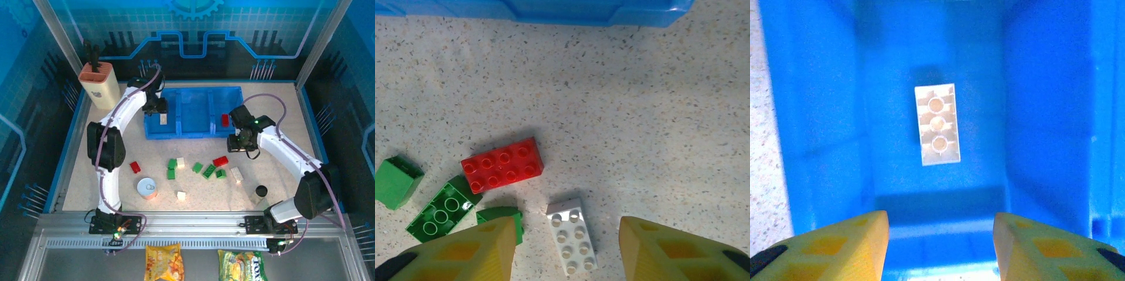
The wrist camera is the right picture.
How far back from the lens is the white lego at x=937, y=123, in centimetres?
Roughly 18.8 centimetres.
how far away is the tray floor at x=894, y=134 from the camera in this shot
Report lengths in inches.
It's roughly 8.2 inches from the lens.
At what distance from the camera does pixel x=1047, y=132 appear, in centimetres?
Roughly 14.2 centimetres from the viewpoint.
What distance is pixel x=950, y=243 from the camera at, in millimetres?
201 millimetres from the camera.
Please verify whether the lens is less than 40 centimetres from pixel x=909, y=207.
yes
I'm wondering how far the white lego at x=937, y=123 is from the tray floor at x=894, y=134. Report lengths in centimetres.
It's about 4.5 centimetres.
